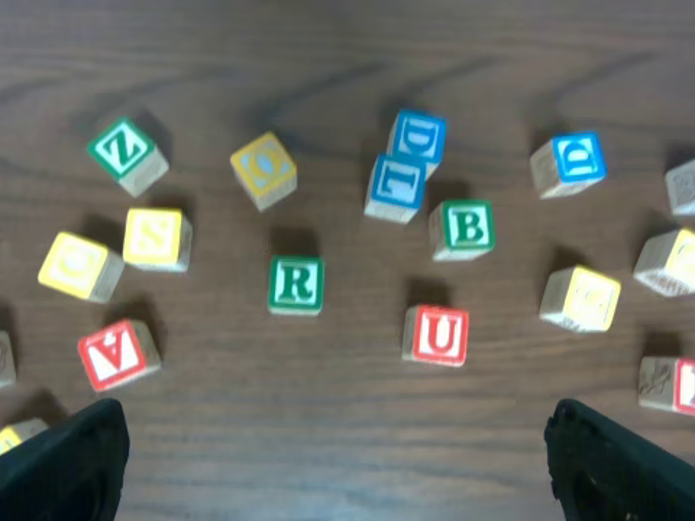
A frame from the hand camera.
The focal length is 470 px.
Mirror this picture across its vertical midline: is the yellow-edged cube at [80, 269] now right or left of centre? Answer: right
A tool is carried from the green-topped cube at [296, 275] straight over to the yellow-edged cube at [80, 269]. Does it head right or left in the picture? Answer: left
